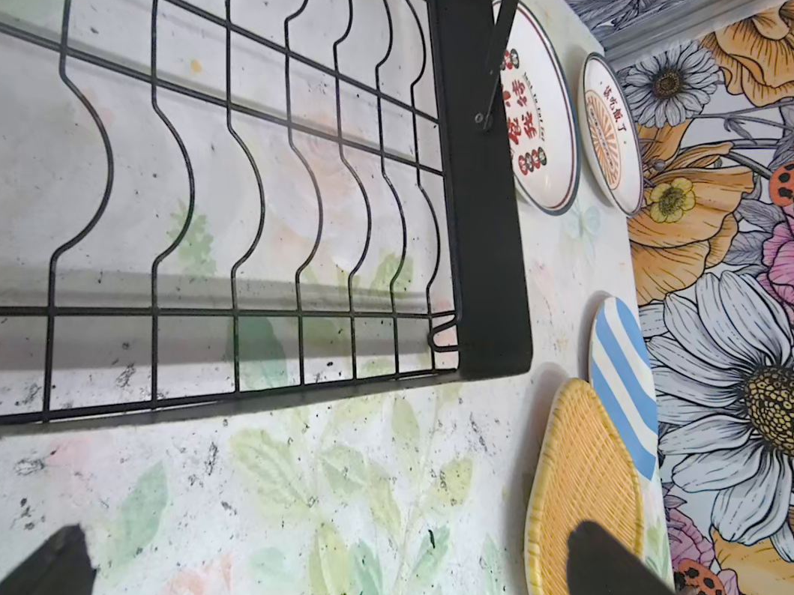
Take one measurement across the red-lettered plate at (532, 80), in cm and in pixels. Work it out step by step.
Physical size ≈ 19.4 cm
Opposite edges: (526, 9), (552, 213)
Apparent size = √((552 - 526)² + (213 - 9)²) = 206 px
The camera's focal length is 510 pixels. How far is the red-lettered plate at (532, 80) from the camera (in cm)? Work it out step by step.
Distance = focal length · physical size / apparent size = 510 · 19.4 / 206 = 48.0 cm
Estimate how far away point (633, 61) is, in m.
0.787
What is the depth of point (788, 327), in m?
0.624
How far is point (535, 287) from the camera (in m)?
0.472
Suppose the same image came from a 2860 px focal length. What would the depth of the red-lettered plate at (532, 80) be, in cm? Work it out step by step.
Distance = focal length · physical size / apparent size = 2860 · 19.4 / 206 = 269.3 cm
